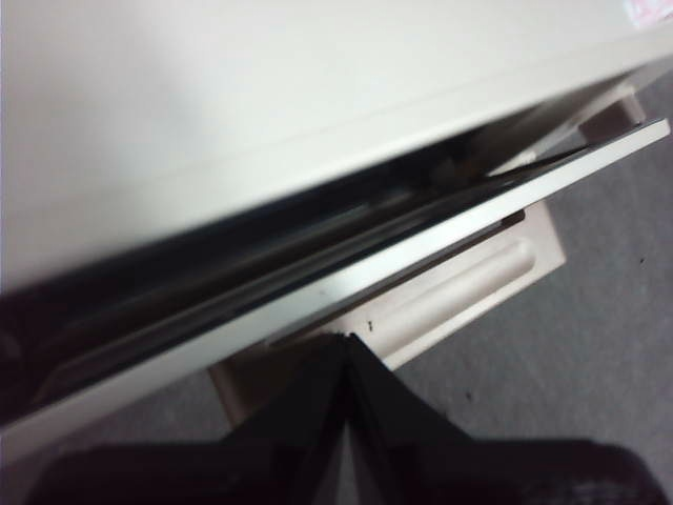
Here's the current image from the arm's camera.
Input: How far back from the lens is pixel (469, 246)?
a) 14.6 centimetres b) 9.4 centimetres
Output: a
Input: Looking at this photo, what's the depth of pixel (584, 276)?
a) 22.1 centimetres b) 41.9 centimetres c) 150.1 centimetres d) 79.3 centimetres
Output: b
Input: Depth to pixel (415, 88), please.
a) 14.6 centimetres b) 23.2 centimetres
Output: a
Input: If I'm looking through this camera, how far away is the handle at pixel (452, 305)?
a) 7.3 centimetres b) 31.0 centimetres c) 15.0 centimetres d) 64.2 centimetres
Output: c
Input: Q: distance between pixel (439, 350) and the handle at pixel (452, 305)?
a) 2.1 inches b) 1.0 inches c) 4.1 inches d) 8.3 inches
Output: d
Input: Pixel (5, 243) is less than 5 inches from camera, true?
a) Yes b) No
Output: a
